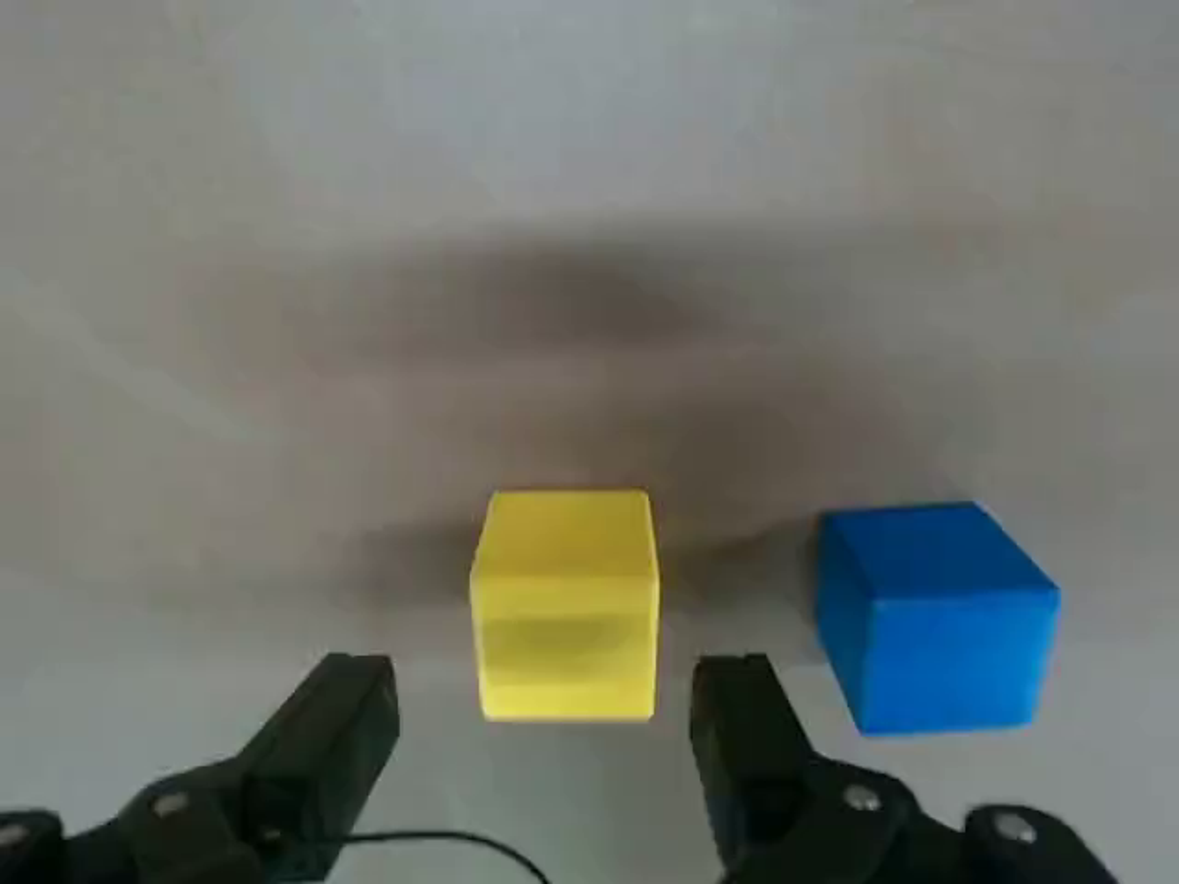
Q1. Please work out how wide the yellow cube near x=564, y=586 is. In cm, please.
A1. 4.7 cm

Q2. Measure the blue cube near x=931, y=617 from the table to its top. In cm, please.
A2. 5.0 cm

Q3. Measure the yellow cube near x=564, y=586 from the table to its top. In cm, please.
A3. 4.9 cm

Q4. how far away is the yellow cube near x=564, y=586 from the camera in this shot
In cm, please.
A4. 18.1 cm

